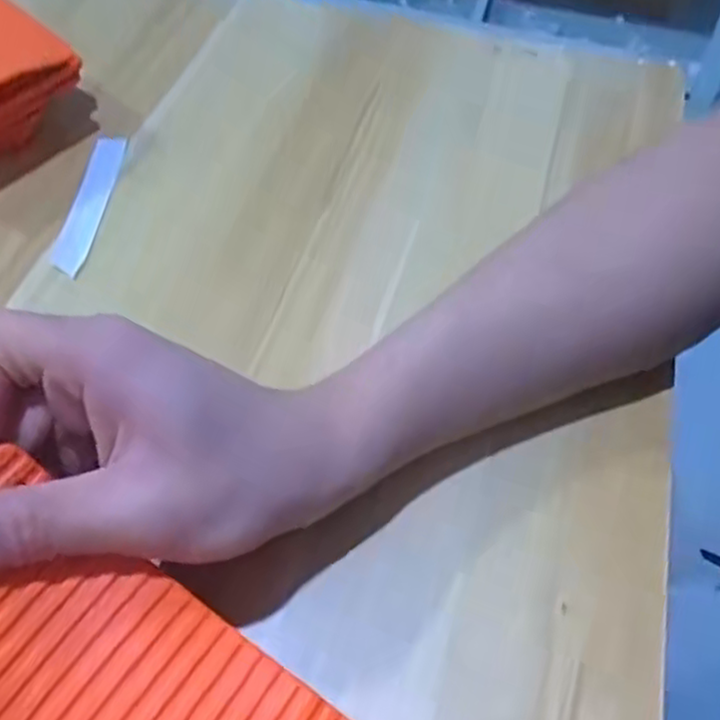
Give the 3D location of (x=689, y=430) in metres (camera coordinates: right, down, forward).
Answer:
(0.284, 0.061, 0.632)

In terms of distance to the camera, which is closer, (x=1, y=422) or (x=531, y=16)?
(x=1, y=422)

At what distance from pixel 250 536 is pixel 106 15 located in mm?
421

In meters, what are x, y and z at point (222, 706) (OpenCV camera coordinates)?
(-0.040, 0.102, 0.215)

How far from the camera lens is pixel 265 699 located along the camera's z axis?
0.218 m

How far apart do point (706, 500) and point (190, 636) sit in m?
0.561

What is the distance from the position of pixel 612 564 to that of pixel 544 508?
3.2 centimetres

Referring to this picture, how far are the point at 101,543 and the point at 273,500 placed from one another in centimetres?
5.2

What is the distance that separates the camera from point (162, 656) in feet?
0.715

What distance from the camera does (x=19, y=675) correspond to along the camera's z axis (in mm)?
206

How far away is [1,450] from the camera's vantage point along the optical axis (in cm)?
21.6

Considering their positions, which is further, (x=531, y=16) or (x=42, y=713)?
(x=531, y=16)

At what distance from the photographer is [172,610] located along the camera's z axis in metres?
0.224

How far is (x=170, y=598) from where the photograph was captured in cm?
22.5

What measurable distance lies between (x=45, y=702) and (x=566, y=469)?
8.12 inches

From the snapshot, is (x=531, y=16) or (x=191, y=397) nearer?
(x=191, y=397)

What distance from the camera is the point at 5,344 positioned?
214 mm

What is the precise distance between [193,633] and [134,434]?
64 mm

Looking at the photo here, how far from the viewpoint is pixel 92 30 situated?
502 millimetres

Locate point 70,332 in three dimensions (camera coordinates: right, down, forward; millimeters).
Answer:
(-85, -8, 216)

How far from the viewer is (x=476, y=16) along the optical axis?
1.946 m
